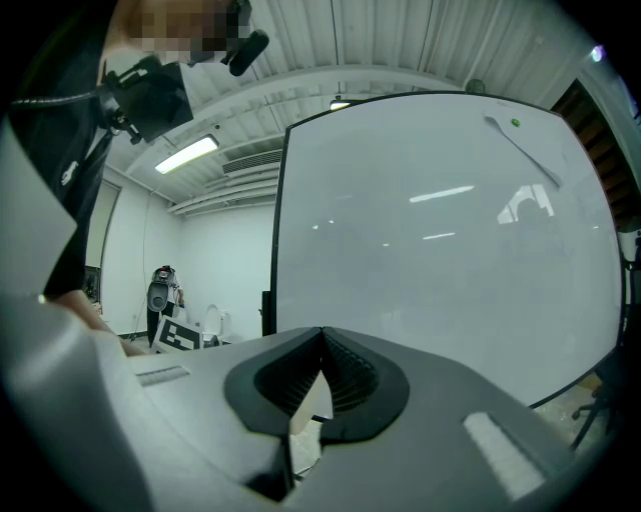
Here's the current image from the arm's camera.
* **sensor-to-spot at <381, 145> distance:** 0.31 m.
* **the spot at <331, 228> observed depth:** 0.33 m.
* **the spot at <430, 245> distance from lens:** 0.25 m.
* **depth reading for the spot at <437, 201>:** 0.25 m.
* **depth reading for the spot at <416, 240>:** 0.26 m.
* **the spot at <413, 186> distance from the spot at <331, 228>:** 0.20 m.
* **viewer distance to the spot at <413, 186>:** 0.27 m.
